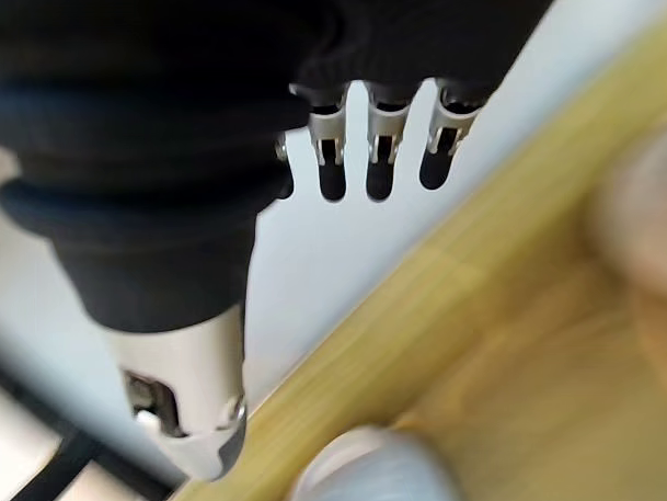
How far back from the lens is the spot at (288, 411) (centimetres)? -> 23.7cm.
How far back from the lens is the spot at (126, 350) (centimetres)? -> 5.9cm.
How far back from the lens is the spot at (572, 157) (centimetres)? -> 20.2cm.
